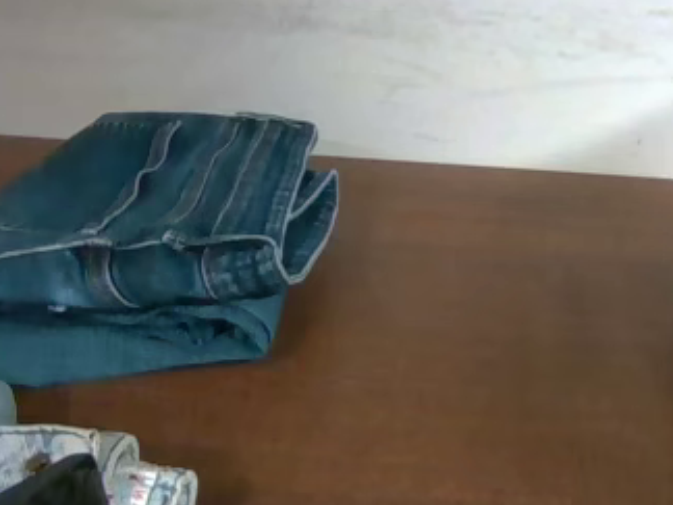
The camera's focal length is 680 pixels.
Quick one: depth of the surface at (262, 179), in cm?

Somewhere near 44.7 centimetres.

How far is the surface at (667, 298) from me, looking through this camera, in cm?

Estimated at 42.2 centimetres.

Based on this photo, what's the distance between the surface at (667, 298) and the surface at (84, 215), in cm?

About 37.3 centimetres.

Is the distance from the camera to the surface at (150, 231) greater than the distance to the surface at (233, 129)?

No.

